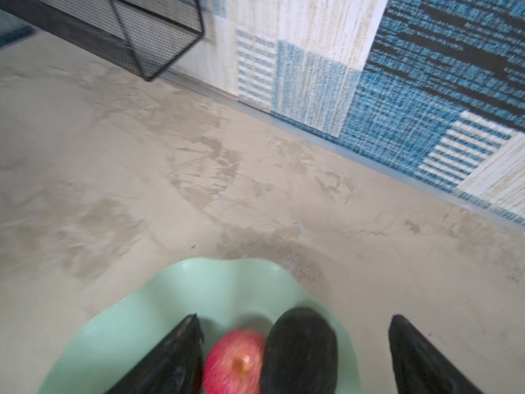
1. Is the gripper to the left or right of the apple in the image?
right
2. Measured directly from the gripper's fingertips, is the avocado more than 7.3 in away?
nope
3. Does moving the gripper forward 1 in result in the fingertips passing the apple?
nope
